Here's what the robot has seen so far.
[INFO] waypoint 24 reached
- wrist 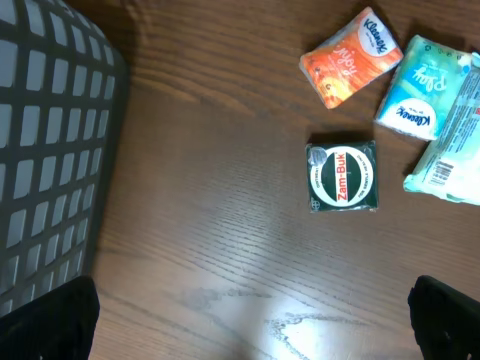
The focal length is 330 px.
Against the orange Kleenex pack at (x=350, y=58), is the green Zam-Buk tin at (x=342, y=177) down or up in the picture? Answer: Down.
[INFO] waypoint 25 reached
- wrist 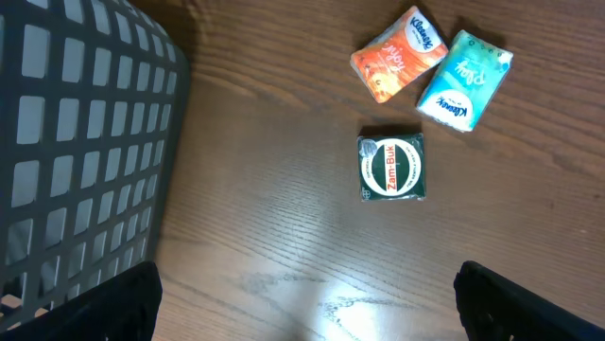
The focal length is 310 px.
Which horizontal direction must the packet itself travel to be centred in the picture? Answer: Left.
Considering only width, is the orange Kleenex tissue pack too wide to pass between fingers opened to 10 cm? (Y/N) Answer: N.
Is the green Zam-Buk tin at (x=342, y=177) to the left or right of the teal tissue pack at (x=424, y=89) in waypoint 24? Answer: Left.
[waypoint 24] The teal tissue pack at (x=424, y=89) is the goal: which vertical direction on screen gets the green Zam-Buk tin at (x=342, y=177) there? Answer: Up.
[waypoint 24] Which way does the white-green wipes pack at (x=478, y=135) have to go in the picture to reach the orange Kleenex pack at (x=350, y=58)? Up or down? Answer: Up.
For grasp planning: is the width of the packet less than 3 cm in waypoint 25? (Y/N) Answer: N.
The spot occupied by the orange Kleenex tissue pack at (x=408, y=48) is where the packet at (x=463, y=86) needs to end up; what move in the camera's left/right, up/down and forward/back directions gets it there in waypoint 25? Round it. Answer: Left 5 cm / up 3 cm / forward 0 cm.
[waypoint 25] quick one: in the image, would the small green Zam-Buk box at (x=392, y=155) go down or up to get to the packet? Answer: Up.
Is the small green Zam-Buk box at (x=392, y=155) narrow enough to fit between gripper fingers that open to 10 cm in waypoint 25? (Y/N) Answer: Y.
